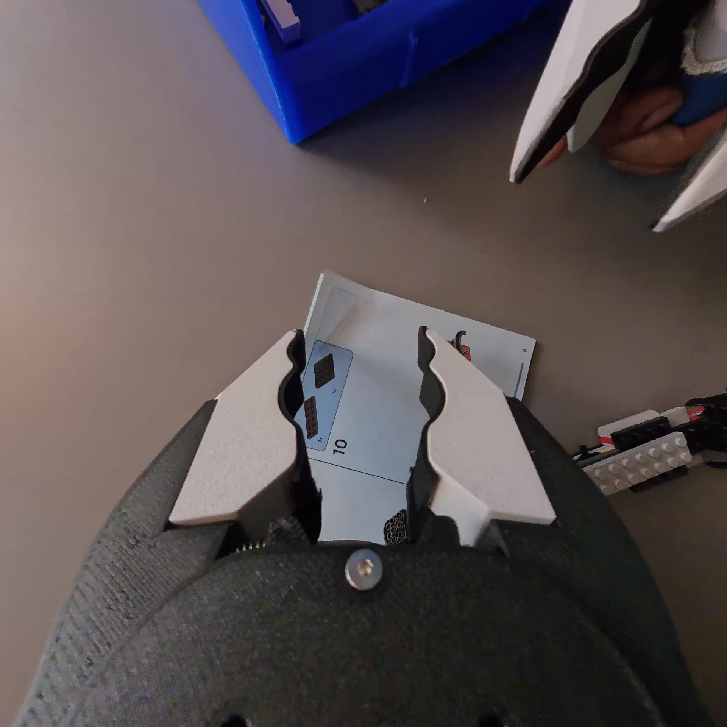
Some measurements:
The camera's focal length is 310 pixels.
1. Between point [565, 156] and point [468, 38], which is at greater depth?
point [565, 156]
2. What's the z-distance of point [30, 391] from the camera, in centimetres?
about 15.0 centimetres
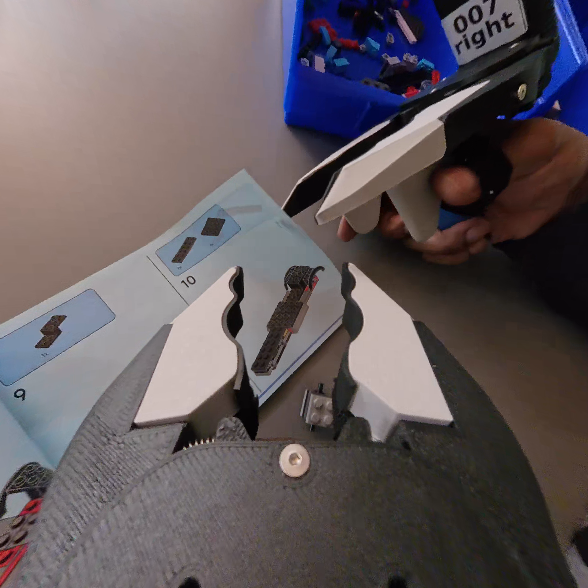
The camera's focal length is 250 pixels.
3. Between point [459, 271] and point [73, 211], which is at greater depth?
point [459, 271]
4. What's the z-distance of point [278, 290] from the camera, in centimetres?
about 17.8 centimetres
